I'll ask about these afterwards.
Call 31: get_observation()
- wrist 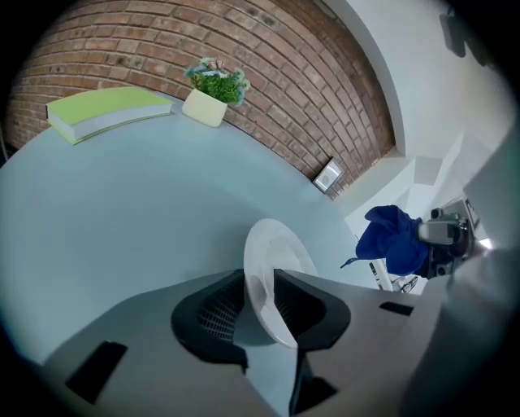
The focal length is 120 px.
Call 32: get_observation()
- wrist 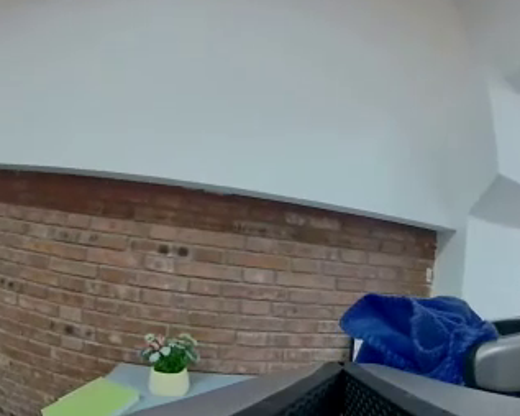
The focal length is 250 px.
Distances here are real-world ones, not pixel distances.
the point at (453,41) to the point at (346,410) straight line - 1.684 metres
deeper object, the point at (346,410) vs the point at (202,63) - the point at (202,63)
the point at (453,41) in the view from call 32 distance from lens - 0.983 metres
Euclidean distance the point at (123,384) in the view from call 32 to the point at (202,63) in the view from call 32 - 1.116 metres
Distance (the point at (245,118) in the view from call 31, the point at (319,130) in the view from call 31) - 0.370 metres
